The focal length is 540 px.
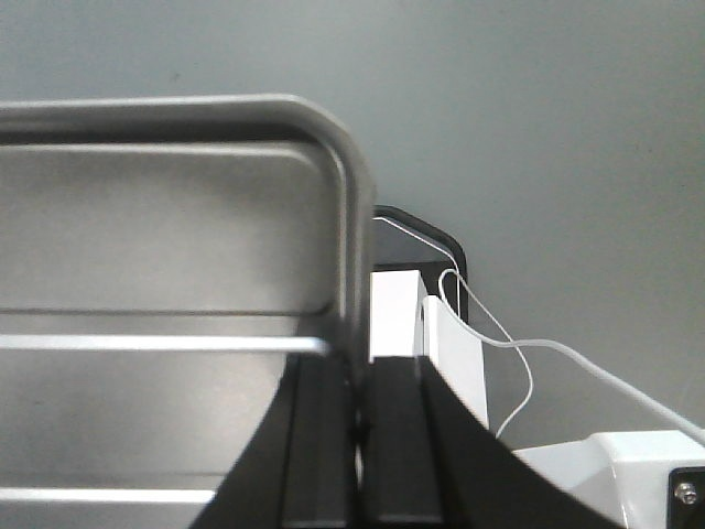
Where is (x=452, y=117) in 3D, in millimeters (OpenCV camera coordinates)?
(172, -219, 925)

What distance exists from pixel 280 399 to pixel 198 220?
0.055 metres

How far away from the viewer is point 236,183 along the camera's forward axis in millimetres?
131

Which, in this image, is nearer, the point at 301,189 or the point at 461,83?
the point at 301,189

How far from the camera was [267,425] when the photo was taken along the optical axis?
0.305ft

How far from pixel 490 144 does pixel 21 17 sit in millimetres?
1423

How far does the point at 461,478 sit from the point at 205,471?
106mm

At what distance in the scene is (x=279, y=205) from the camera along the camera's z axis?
131 mm

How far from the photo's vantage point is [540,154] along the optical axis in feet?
3.029

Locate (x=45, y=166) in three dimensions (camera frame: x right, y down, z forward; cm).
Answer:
(-7.6, -2.0, 13.7)

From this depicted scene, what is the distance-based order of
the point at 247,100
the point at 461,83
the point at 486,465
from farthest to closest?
the point at 461,83 > the point at 247,100 > the point at 486,465

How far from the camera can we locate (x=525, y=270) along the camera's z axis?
3.120 feet

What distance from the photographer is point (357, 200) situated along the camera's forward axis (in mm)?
124

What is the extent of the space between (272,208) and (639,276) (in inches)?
39.13

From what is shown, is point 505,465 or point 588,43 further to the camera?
point 588,43

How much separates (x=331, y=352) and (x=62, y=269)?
0.245ft

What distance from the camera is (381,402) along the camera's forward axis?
0.100 m

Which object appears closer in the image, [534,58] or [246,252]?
[246,252]

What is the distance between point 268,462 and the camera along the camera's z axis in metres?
0.082

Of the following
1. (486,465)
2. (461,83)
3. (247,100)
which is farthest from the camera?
(461,83)

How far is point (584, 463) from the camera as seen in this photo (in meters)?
0.370

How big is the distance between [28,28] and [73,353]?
1777 millimetres

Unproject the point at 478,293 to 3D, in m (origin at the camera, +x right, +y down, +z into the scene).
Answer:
(0.248, 0.092, 1.057)
